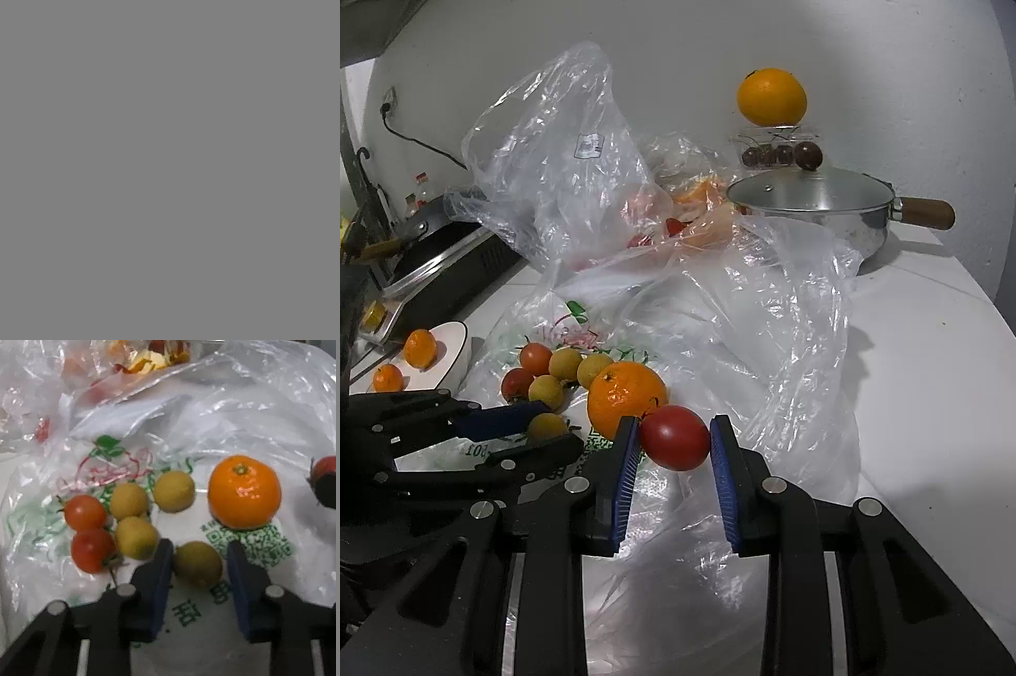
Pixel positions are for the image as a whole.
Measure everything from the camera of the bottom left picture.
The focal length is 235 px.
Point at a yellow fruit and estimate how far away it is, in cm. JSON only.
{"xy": [198, 565], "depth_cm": 11.1}
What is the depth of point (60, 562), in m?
0.13
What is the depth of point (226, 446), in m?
0.18
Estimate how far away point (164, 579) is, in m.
0.09
